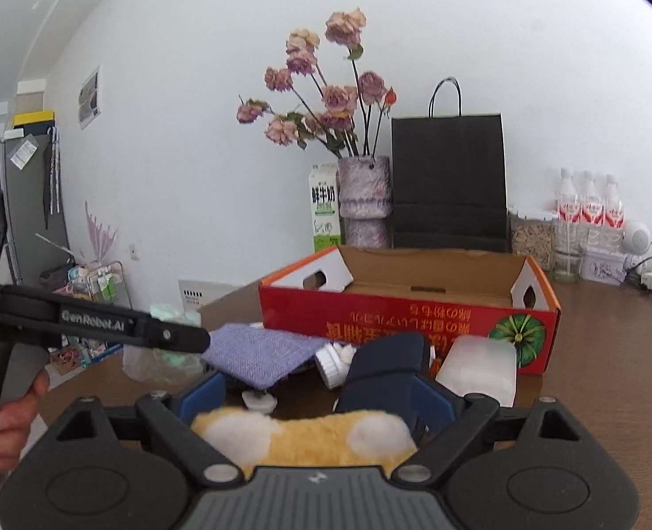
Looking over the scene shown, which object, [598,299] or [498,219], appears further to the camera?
[498,219]

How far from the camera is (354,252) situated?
56.9cm

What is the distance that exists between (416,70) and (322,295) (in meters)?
0.688

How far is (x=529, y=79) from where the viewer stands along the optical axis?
58.2cm

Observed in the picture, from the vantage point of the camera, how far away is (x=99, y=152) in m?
1.510

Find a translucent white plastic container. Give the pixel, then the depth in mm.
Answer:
[482, 369], 224 mm

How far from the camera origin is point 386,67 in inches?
29.29

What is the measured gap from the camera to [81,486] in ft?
0.120

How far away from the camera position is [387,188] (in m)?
0.754

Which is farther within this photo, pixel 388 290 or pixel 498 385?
pixel 388 290

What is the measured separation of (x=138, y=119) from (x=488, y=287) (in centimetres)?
157.3

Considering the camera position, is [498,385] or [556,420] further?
[498,385]

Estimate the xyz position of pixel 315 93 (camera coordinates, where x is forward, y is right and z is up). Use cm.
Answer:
(85.9, -2.9, 49.7)

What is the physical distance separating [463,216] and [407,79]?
1.275 feet

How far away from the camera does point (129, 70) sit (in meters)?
1.233

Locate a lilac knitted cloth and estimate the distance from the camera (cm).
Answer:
(261, 351), 28.4 cm

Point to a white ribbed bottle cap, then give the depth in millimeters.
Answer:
(330, 367), 275 millimeters

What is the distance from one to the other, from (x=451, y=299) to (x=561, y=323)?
7.03 inches

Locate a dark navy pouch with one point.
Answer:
[385, 369]

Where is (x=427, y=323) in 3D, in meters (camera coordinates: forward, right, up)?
(0.302, 0.098, -0.055)

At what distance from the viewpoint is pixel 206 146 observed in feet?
3.618
